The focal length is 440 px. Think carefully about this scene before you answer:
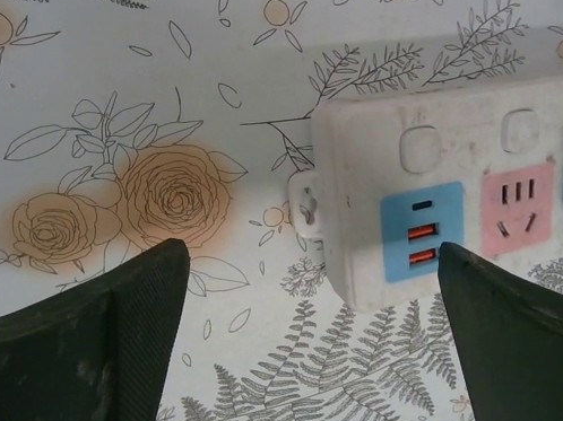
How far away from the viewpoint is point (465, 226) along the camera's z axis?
164 mm

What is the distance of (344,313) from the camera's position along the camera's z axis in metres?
0.198

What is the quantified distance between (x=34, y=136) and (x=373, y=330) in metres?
0.158

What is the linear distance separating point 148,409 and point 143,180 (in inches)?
3.06

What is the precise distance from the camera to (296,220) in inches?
7.08

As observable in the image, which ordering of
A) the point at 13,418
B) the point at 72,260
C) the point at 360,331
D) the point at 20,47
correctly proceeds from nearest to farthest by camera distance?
the point at 13,418 < the point at 20,47 < the point at 72,260 < the point at 360,331

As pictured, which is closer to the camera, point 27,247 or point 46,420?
point 46,420

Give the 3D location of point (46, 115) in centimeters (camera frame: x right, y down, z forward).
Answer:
(-7.7, -3.1, 14.8)

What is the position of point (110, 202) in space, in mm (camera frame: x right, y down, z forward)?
(-61, -3, 161)

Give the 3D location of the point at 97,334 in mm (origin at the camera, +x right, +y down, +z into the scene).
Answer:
(-36, 24, 89)

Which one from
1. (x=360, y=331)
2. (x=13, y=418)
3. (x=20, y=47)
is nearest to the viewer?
(x=13, y=418)

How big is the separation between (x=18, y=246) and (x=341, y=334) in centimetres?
13.3

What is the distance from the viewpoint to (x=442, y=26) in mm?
171

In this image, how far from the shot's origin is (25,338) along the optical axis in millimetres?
70

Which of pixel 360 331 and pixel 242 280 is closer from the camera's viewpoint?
pixel 242 280

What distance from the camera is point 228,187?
17.0cm

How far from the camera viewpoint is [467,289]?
11.8 cm

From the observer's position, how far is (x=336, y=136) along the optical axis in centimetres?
14.7

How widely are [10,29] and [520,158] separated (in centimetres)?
18.0

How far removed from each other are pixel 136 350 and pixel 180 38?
3.99 inches

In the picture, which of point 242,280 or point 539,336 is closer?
point 539,336

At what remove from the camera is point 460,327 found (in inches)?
4.88

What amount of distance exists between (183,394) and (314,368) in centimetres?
5.8
